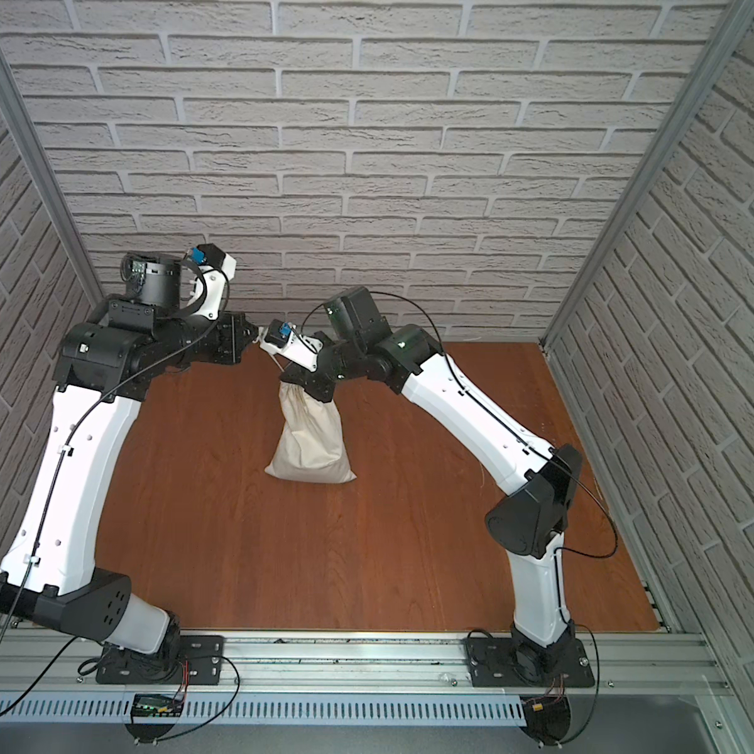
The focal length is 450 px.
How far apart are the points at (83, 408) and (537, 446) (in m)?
0.476
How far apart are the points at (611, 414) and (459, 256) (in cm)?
49.2
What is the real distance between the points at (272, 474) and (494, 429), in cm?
53.6
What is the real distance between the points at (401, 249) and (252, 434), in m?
0.551
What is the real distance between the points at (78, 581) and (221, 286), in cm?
35.3
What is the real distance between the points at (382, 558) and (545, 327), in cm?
79.0
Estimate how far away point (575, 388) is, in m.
1.161
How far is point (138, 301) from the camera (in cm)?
45.9
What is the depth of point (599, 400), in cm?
106.2
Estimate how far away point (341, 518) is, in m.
0.916
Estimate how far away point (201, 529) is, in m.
0.904
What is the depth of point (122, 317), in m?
0.466
